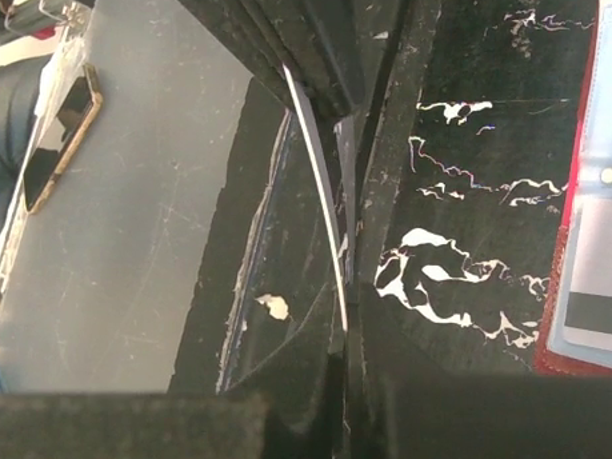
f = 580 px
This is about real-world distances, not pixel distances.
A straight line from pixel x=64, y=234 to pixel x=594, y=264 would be 52.5 cm long.
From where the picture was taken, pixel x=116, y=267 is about 49.8 cm away.
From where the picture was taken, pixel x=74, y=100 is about 64.3 cm away.
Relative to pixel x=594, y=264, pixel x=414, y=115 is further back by 9.3 cm.
